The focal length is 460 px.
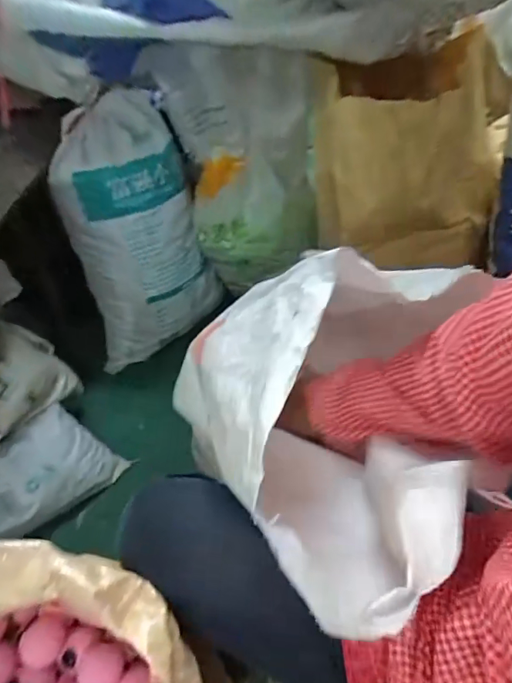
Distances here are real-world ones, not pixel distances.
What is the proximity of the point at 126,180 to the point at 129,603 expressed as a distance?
0.81m

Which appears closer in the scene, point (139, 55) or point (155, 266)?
point (139, 55)

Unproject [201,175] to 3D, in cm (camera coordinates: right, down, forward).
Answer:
(-11.7, -35.7, 99.9)

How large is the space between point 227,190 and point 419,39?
1.477 feet

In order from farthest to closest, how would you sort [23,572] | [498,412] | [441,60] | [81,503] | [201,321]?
[201,321], [81,503], [441,60], [23,572], [498,412]

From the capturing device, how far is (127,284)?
109.9 cm

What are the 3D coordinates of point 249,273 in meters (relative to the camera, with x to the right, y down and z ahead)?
(-0.016, -0.164, 1.116)

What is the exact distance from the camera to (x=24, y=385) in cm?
95.6

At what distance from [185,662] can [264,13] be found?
0.79 meters

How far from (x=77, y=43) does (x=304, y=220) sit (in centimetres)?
59.8

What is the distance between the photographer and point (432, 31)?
2.402ft

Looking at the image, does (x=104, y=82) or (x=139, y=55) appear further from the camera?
(x=104, y=82)

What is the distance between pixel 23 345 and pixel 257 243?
1.854 feet

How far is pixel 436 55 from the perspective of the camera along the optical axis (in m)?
0.82

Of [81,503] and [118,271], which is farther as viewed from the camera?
[118,271]

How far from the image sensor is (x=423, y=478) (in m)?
0.33

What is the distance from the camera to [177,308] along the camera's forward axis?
117.9 cm

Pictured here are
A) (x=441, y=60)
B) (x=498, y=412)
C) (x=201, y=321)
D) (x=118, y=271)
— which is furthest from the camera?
(x=201, y=321)

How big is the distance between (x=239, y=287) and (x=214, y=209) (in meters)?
0.24

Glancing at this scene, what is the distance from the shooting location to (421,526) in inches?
12.24

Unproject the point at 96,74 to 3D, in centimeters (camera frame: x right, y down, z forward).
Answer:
(-35.2, -58.8, 102.2)

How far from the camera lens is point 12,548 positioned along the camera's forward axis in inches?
16.20

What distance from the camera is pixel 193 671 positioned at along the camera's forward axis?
0.39 m
